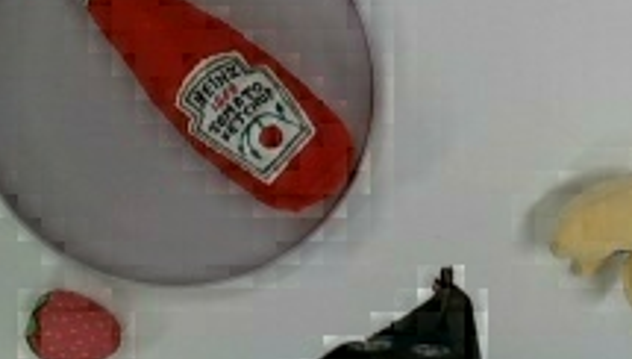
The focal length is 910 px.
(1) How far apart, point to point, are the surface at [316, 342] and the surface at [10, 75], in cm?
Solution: 23.7 cm.
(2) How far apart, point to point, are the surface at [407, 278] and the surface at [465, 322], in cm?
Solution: 41.0 cm.
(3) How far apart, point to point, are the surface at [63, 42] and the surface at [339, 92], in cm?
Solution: 16.1 cm.
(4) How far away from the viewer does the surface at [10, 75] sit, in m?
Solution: 0.545 m.
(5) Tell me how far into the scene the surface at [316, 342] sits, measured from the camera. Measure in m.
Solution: 0.557 m.
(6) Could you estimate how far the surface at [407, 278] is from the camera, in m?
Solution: 0.550 m.
